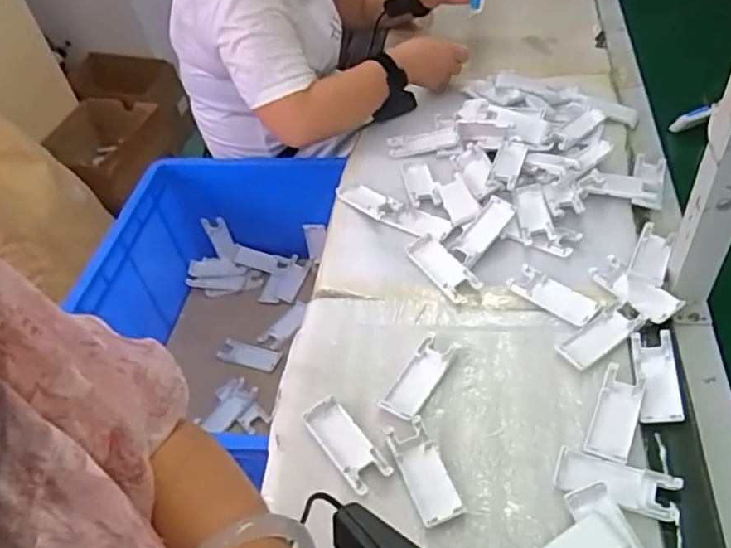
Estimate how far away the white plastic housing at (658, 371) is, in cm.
61.4
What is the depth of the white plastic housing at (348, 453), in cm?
59.1
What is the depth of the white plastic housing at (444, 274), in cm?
72.9
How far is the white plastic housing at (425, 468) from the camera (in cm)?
56.6
